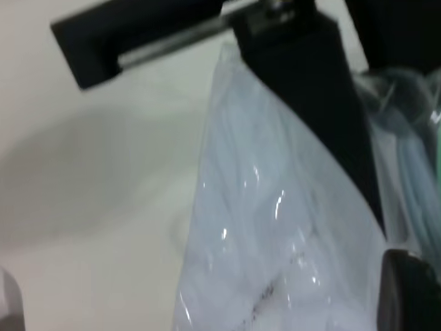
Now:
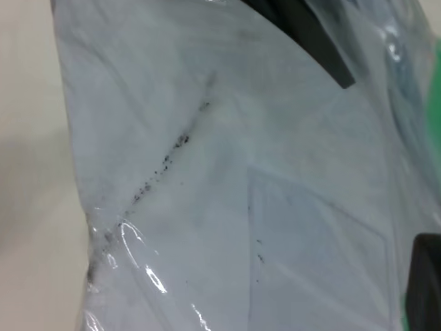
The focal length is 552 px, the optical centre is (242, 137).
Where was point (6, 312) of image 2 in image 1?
[112, 262]
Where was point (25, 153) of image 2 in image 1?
[134, 119]
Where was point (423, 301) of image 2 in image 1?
on the gripper
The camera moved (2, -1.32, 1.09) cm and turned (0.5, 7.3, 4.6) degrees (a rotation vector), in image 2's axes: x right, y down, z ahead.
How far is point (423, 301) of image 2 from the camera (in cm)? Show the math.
Same point in image 1: it moves with the camera, so can't triangulate
Estimated depth: about 11.0 cm
